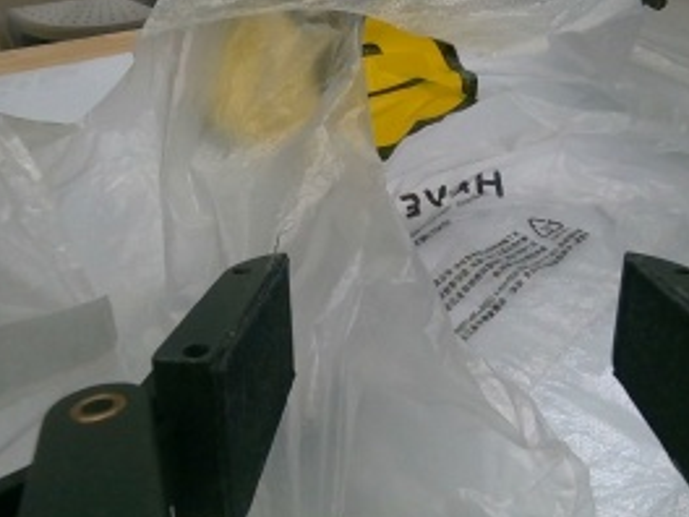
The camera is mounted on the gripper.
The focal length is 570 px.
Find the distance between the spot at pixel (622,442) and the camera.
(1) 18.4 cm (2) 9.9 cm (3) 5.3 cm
1
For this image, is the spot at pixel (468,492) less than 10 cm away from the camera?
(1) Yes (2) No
2
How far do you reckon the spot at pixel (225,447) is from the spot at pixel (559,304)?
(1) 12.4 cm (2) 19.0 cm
2
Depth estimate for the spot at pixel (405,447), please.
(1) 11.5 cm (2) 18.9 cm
2
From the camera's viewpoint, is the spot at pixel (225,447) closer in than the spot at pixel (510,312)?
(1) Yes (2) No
1
